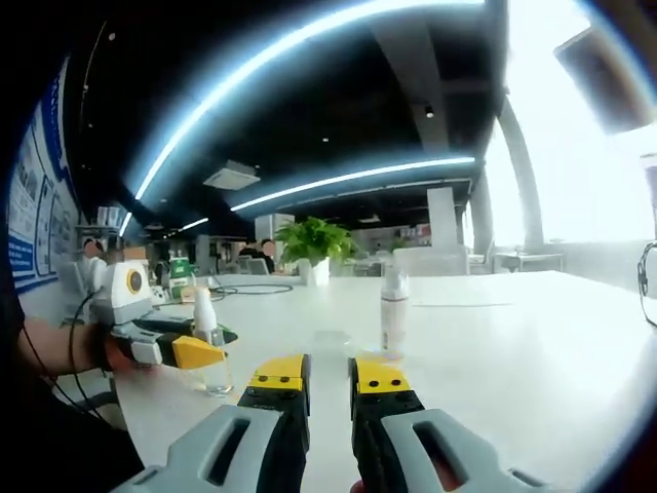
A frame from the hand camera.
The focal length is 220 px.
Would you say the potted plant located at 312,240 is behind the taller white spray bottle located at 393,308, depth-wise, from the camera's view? yes
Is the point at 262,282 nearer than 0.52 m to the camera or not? no
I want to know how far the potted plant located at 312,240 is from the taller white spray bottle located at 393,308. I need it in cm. approx. 70.2 cm
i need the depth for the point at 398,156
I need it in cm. approx. 348.7 cm
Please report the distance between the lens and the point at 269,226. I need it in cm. approx. 528.2 cm
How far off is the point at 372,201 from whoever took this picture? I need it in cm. approx. 540.0 cm
